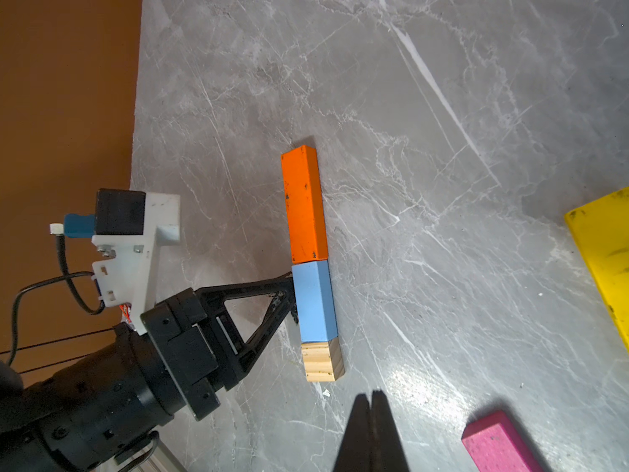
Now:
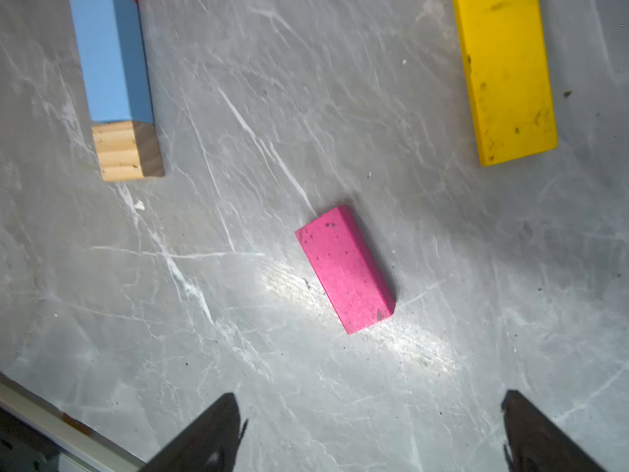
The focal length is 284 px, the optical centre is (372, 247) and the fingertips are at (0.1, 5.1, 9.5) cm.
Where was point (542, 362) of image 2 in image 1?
out of view
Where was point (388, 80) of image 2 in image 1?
[527, 308]
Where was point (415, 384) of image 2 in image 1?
out of view
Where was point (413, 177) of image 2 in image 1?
[569, 391]
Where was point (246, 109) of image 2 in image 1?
[406, 327]
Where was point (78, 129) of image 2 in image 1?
[286, 337]
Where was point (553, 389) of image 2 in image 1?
out of view
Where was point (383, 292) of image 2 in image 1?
out of view
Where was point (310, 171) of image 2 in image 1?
[465, 378]
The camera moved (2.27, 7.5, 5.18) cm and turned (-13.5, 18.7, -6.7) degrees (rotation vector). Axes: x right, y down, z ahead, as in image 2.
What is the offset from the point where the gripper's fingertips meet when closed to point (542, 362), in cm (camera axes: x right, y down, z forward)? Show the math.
In image 1: out of view, so can't triangulate
Estimated depth ≈ 15.1 cm
Right of the camera ≈ 9.1 cm
Down from the camera ≈ 5.7 cm
Offset = (right, down, depth) - fingertips = (9.1, 5.7, 15.1) - (0.1, 5.1, 9.5) = (9.0, 0.6, 5.6) cm
Between the fingers? no
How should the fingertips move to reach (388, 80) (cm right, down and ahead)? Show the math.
In image 1: (527, 308)
Lens distortion: small, but non-square pixels can throw off triangulation
Estimated depth ≈ 14.0 cm
Right of the camera ≈ 0.8 cm
Down from the camera ≈ -7.7 cm
Offset = (right, down, depth) - fingertips = (0.8, -7.7, 14.0) - (0.1, 5.1, 9.5) = (0.7, -12.8, 4.5) cm
Between the fingers? no
